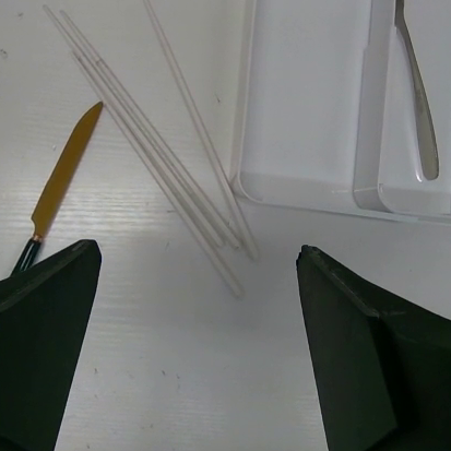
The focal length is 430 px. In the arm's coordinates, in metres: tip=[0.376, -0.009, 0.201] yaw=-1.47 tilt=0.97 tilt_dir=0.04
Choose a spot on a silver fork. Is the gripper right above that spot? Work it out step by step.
Silver fork: pixel (415, 82)
Spot straight below the gripper: (183, 246)
Error right in the image ≈ 0.185 m
Error up in the image ≈ 0.134 m
Image right, in the arm's axes = (cos(yaw), sin(yaw)) = (cos(-1.47), sin(-1.47)) = (0.101, -0.995)
Image up, in the arm's axes = (-sin(yaw), cos(yaw)) = (0.995, 0.101)
Move = error right * image right + error up * image up = 0.185 * (0.101, -0.995) + 0.134 * (0.995, 0.101) = (0.152, -0.171) m
Goal = tip + move = (0.376, -0.009) + (0.152, -0.171) = (0.528, -0.180) m
Distance to move = sqrt(0.152^2 + (-0.171)^2) = 0.229 m
Lined up (within 0.02 m)? 0.229 >= 0.02, so no
